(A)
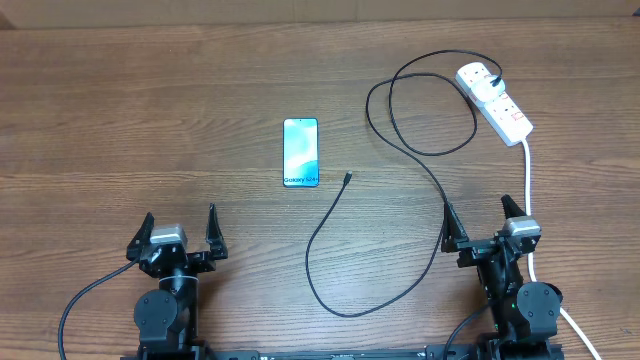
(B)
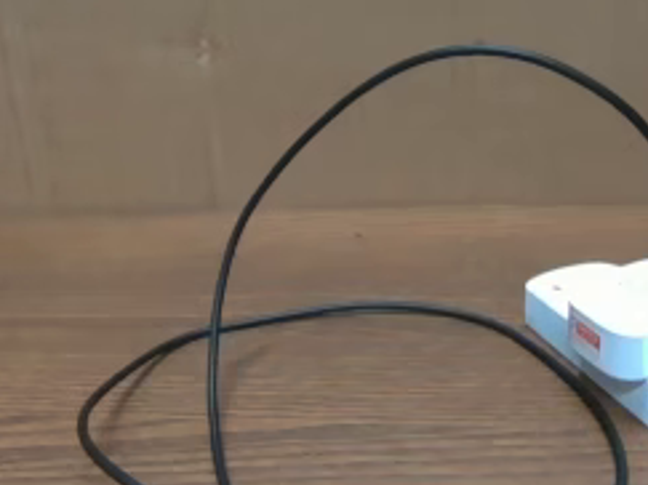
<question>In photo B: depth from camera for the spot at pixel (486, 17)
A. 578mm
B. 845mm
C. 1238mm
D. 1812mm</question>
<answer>A</answer>
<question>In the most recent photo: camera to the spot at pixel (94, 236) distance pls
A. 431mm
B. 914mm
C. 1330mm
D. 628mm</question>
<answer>D</answer>
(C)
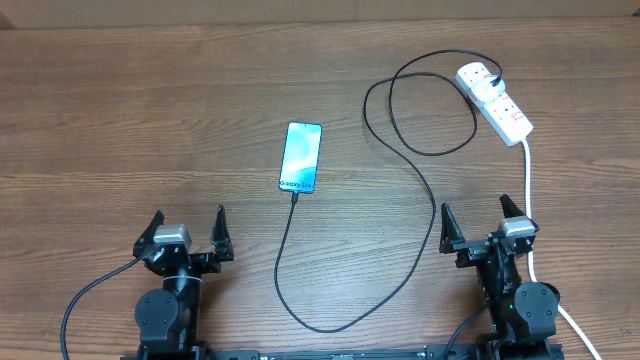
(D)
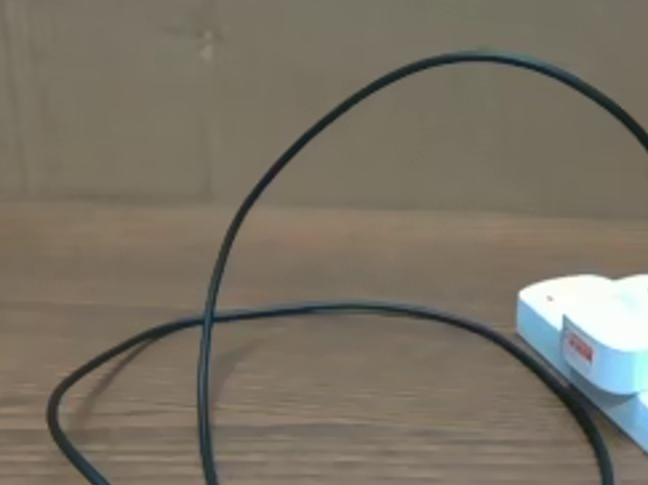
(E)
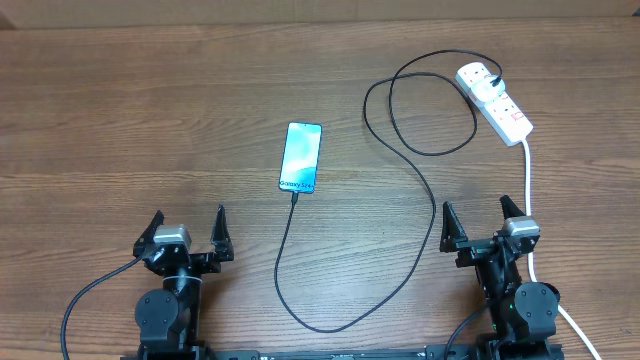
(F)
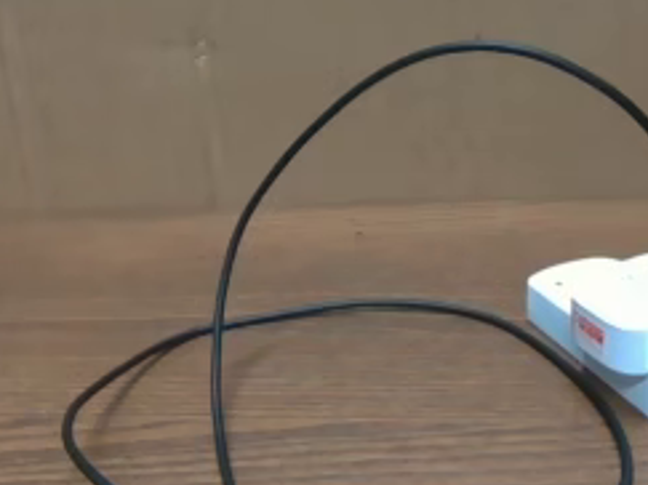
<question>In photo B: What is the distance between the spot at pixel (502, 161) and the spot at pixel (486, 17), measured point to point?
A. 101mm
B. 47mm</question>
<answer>A</answer>
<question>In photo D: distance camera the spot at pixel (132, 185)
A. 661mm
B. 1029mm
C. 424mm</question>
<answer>A</answer>
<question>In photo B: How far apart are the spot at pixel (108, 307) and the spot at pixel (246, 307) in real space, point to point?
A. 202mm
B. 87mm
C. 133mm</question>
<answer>B</answer>
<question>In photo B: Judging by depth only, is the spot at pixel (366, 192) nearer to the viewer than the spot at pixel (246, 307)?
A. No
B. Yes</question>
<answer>A</answer>
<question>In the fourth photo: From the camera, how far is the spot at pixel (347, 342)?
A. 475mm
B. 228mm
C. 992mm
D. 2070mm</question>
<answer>A</answer>
